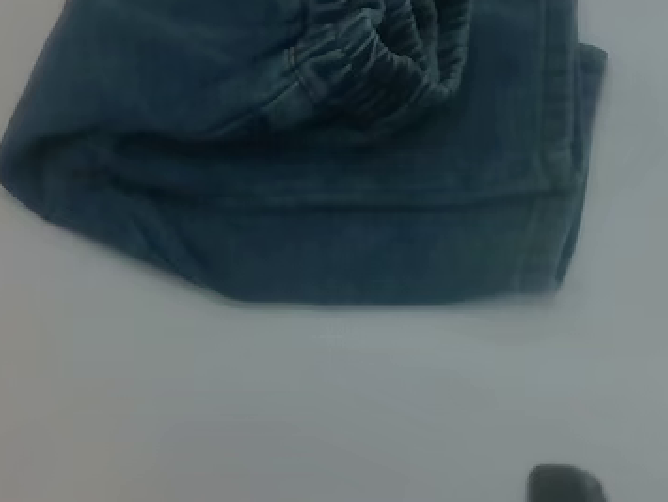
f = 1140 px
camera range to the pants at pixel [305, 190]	58.2 cm.
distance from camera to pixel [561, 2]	67.5 cm.
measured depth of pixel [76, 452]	52.1 cm.
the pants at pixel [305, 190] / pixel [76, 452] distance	16.7 cm.
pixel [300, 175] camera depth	58.6 cm.
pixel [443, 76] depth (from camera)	59.5 cm.
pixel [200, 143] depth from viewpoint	57.7 cm.
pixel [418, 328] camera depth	55.0 cm.
